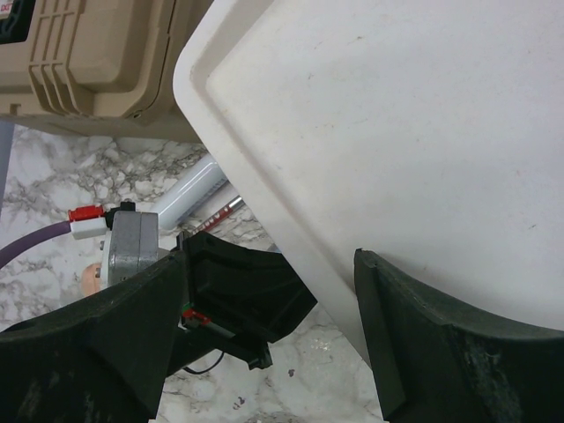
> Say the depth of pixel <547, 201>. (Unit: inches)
Roughly 4.9 inches.
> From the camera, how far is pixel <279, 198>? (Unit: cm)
About 16.6 centimetres.
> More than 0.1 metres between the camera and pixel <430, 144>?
yes
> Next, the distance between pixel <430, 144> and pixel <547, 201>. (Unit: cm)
Around 4.7 centimetres.
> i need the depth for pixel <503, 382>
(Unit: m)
0.054 metres from the camera.
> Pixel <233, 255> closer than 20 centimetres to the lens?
no
